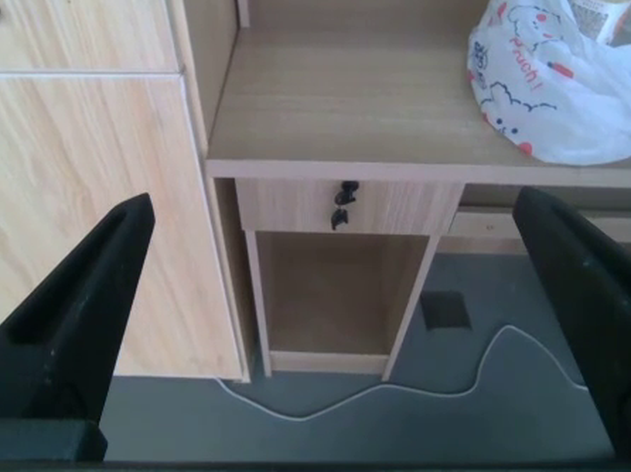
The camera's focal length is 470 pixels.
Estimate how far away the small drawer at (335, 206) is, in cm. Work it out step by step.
True span ≈ 28.9 cm
Endpoints: (239, 204), (454, 209)
Span in the image = √((454 - 239)² + (209 - 204)²) = 215 px
Distance = focal length · true span / span in the image = 470 · 28.9 / 215 = 63.2 cm
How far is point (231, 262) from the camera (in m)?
0.740
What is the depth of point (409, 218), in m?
0.643
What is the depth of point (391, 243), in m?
0.999
